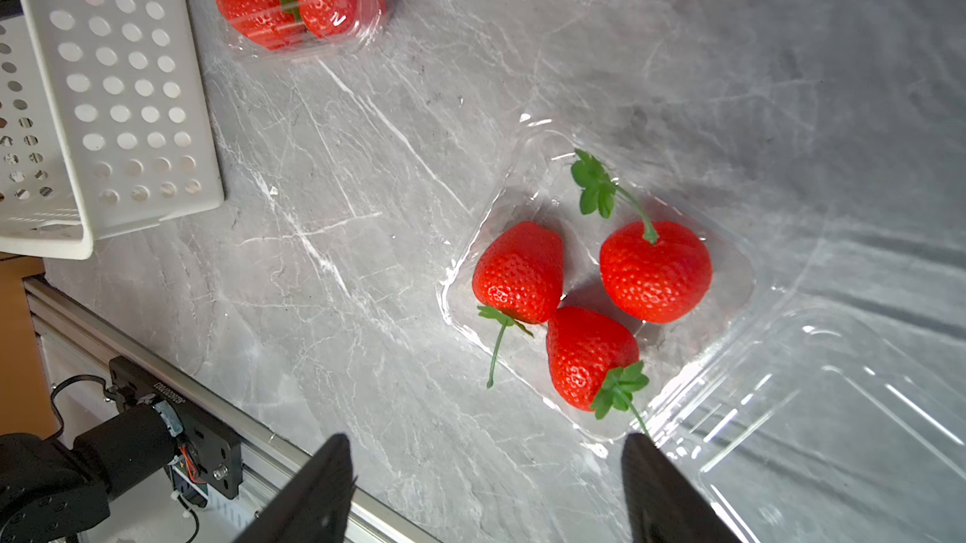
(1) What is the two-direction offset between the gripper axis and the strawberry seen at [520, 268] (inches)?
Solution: right by 0.5, up by 0.0
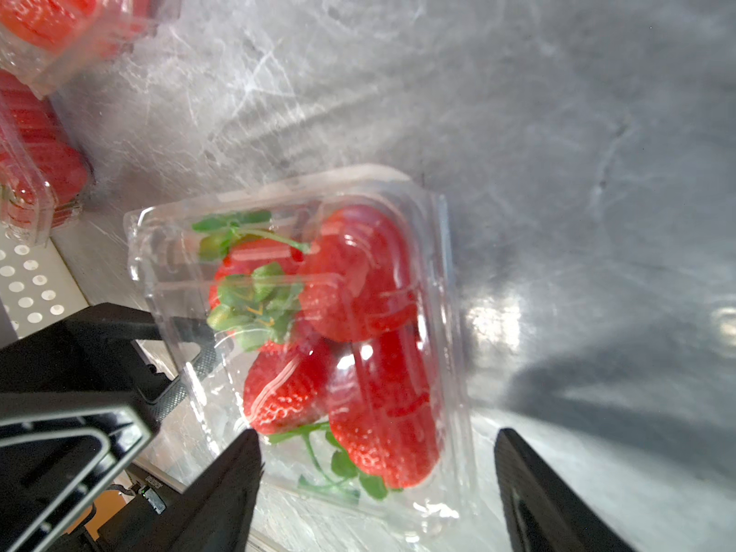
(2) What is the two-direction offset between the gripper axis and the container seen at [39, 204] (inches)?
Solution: left by 8.0, up by 1.5
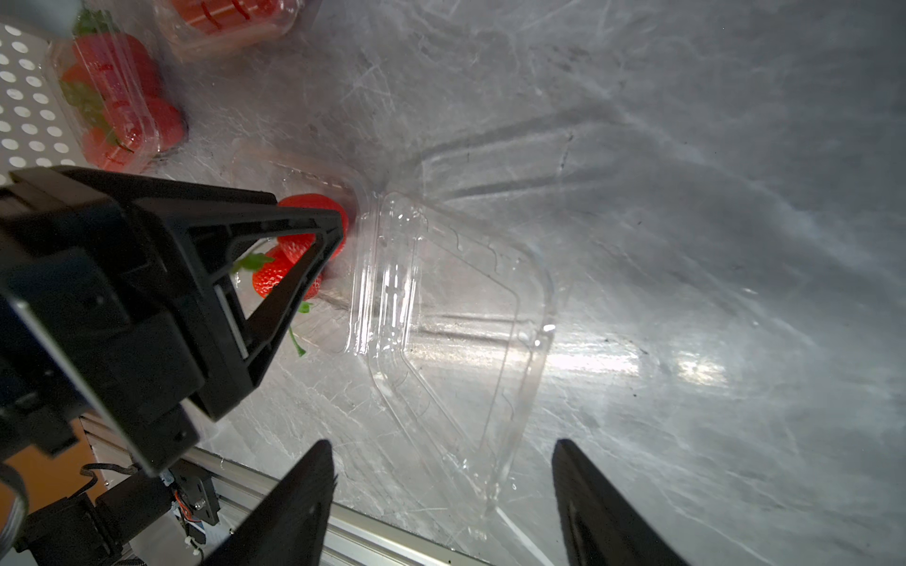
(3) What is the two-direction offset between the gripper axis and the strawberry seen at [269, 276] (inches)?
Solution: left by 4.2, up by 0.1
